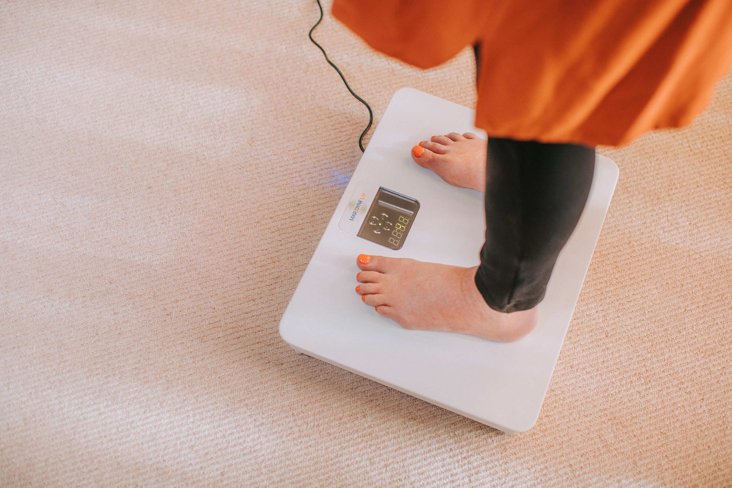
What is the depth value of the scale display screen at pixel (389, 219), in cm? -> 77.4 centimetres, roughly.
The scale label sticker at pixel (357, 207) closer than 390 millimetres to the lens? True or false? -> False.
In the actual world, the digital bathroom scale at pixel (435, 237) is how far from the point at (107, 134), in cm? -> Straight line: 54.0 centimetres.
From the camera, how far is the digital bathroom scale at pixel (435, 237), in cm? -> Maybe 76.4 centimetres.
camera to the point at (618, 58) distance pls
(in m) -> About 0.378 metres from the camera.
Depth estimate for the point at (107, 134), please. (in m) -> Depth: 0.929 metres.
